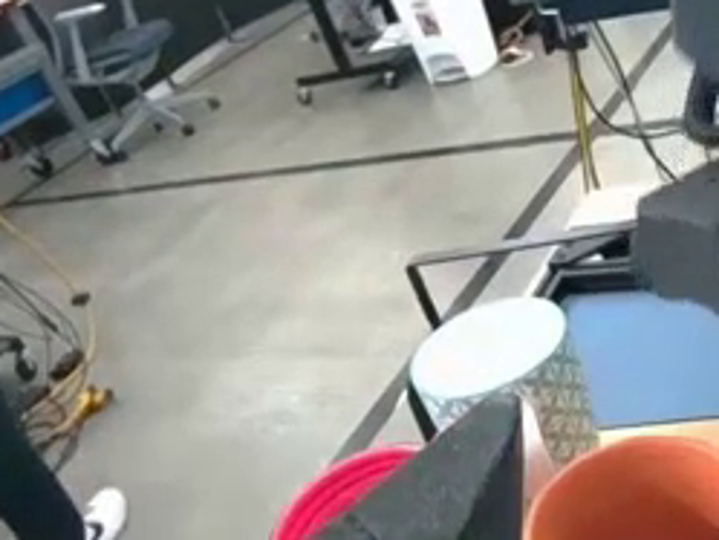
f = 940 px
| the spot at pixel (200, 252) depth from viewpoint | 12.1 feet |
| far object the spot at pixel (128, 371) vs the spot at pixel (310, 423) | The spot at pixel (128, 371) |
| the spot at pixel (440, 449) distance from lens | 0.3 feet |
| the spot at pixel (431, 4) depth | 13.6 feet |
